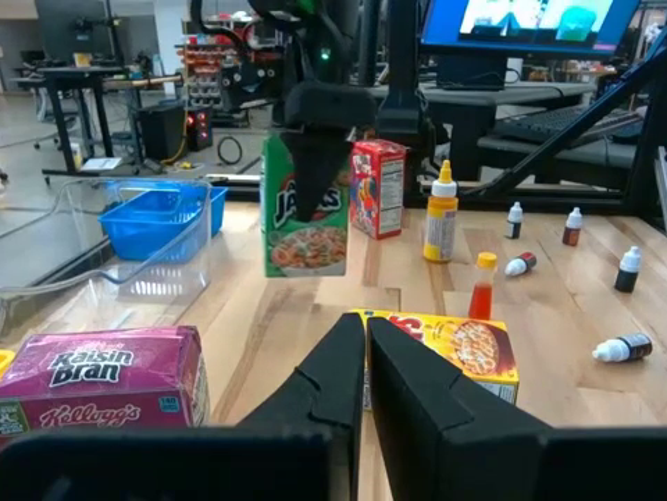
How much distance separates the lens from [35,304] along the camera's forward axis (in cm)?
41.9

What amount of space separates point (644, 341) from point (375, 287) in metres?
0.258

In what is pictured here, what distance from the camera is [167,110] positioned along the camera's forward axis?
336.0 centimetres

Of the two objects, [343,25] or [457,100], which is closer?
[343,25]

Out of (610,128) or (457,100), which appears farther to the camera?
(457,100)

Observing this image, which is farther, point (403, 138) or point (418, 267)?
point (403, 138)

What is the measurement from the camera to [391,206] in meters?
0.630

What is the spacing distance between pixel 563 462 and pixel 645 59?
78.1cm

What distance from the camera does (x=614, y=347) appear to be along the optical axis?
39.1 cm

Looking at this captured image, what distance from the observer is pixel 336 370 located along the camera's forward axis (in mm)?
75

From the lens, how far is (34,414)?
0.173m

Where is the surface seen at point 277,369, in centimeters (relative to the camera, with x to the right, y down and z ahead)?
(-5.0, 10.5, 39.4)

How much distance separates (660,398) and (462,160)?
0.708m

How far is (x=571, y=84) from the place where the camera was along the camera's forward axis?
3.790 ft

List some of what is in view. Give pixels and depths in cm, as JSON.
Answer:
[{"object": "green box", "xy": [307, 248], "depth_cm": 38.4}]

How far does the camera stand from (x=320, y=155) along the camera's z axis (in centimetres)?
35.1

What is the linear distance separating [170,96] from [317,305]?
3.794 metres

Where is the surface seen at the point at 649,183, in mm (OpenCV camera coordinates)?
(483, -103, 694)
